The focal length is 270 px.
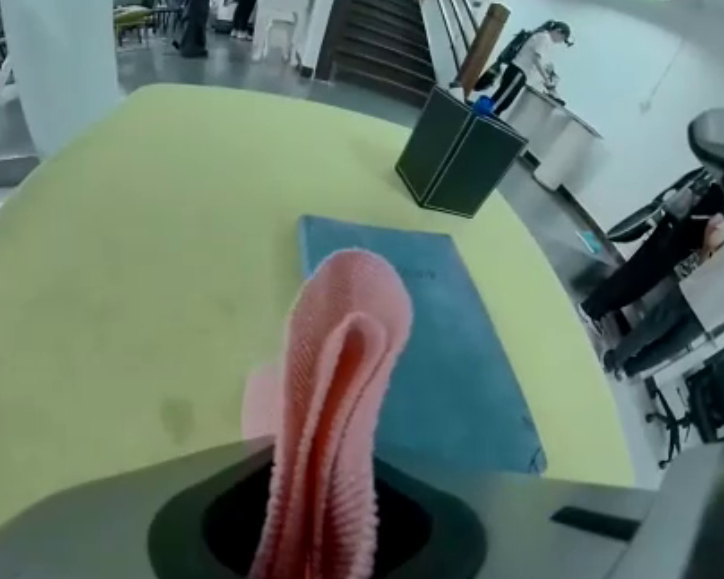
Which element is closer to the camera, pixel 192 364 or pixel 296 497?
pixel 296 497

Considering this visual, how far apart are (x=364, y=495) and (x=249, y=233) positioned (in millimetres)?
182

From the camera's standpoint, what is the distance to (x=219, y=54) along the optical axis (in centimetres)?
197.7

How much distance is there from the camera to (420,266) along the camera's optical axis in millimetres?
222

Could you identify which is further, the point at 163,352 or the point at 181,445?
the point at 163,352

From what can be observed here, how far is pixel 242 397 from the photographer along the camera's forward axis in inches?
4.86

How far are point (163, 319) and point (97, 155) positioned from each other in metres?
0.23

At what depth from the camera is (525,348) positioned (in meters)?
0.23

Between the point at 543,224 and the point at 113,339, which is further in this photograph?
the point at 543,224

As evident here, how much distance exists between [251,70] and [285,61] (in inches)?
25.41

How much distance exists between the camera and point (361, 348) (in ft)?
0.33

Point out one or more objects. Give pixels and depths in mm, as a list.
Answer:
- folded pink cloth [337, 393]: 93 mm

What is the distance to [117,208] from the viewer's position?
15.6cm

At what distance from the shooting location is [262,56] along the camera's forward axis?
6.854 feet

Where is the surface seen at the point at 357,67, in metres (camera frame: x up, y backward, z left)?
(2.083, -2.175, -0.046)

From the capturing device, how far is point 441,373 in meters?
0.17

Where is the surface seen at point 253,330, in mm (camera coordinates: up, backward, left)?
(-24, -147, 62)

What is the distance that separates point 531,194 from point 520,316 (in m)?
2.43
